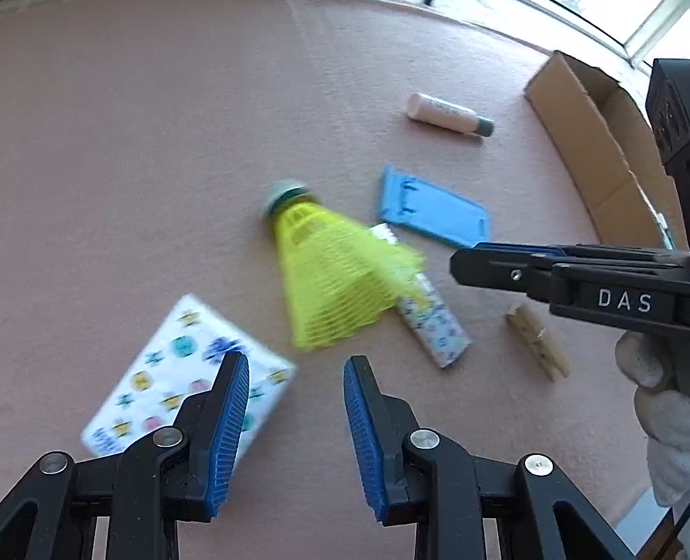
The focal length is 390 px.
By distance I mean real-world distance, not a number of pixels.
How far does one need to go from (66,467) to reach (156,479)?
0.021 m

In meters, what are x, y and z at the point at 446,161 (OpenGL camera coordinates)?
(0.073, 0.082, -0.257)

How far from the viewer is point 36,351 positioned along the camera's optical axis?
13.2 cm

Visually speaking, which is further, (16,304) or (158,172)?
(158,172)

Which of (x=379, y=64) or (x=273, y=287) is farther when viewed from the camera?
(x=379, y=64)

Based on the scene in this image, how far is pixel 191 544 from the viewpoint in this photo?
0.420ft

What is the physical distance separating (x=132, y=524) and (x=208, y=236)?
0.489 ft

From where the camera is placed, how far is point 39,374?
0.129 m

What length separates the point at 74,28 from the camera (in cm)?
19.9

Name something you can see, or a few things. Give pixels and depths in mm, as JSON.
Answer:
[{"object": "patterned lighter", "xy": [432, 323], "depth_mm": 194}, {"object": "patterned tissue pack", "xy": [180, 386], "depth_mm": 127}, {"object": "wooden clothespin", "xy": [536, 342], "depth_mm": 219}, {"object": "yellow shuttlecock", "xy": [332, 279], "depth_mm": 164}, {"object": "blue phone stand", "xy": [432, 213], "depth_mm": 228}]

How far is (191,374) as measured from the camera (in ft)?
0.426

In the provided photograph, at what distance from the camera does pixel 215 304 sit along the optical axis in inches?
6.69

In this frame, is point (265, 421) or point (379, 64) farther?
point (379, 64)

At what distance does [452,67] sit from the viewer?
31.5 centimetres

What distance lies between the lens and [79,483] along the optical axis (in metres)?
0.060

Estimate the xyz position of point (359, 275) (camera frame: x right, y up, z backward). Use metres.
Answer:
(0.006, 0.002, -0.164)

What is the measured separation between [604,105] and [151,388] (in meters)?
0.552

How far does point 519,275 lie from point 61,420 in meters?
0.208
